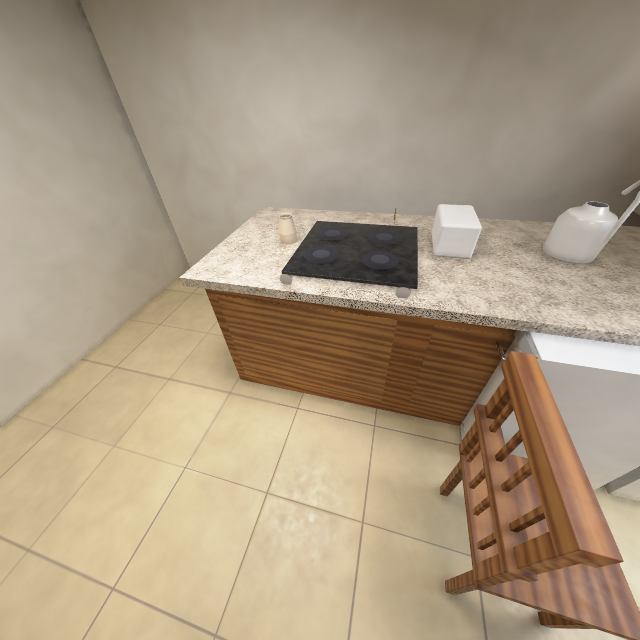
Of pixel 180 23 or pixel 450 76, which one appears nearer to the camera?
pixel 450 76

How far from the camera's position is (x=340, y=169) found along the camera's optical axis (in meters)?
2.043

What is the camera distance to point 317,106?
1828 mm

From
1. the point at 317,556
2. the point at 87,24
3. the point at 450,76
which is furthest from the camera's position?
the point at 87,24

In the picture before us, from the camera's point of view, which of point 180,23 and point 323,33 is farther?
point 180,23

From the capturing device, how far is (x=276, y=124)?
196.0 centimetres

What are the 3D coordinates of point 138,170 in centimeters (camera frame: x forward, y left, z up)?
(240.9, 163.3, 134.5)

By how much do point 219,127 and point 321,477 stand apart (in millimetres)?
2547

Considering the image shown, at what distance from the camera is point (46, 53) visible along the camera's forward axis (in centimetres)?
170.6

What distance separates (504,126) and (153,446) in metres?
2.895

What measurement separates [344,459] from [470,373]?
820mm

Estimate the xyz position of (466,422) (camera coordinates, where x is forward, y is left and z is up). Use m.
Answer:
(1.527, -0.835, -0.584)

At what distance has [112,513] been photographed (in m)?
1.359

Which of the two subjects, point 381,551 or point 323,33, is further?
point 323,33

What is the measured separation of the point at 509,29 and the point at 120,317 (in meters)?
3.353

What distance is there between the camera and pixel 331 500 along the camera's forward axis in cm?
136.2

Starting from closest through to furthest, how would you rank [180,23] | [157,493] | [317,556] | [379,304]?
[379,304] → [317,556] → [157,493] → [180,23]

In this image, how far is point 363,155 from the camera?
1.944m

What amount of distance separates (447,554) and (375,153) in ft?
7.727

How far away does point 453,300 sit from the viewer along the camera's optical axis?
1.102 metres

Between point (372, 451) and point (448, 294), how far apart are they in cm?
98.0

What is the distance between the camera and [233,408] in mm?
1777

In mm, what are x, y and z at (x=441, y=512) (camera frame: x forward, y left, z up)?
(1305, -592, -938)
